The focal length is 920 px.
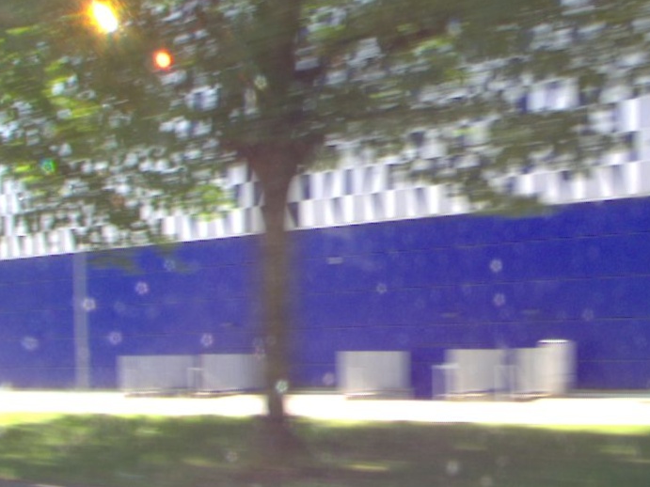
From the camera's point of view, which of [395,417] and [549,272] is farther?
[549,272]

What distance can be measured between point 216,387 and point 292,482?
1997 cm

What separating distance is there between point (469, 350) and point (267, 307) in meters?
14.6

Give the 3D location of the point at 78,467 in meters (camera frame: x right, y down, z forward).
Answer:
(-3.53, 3.11, 13.45)

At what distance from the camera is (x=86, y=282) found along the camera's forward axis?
34.3 m

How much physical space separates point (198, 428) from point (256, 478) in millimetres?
7125

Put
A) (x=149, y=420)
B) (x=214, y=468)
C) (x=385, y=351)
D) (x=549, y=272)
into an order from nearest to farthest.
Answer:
1. (x=214, y=468)
2. (x=149, y=420)
3. (x=549, y=272)
4. (x=385, y=351)

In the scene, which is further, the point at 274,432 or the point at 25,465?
the point at 25,465

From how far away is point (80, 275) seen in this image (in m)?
34.6

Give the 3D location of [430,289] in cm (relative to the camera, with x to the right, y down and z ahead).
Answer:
(300, 122, 2612)

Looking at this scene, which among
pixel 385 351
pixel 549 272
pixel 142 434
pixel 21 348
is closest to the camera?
pixel 142 434

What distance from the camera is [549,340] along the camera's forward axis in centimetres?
2389

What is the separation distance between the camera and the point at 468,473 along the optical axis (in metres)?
11.3

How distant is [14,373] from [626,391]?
23.8 metres

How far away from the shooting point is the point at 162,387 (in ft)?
96.0

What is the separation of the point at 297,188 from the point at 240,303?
18759 millimetres

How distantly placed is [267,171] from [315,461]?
4.09 meters

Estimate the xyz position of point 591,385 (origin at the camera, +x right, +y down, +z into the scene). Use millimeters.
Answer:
(6870, 3473, 23070)

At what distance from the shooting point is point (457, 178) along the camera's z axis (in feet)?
42.8

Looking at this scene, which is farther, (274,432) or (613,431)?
(613,431)

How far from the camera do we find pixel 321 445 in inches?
587

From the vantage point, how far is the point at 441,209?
26.1 m

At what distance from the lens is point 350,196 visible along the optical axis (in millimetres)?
27861
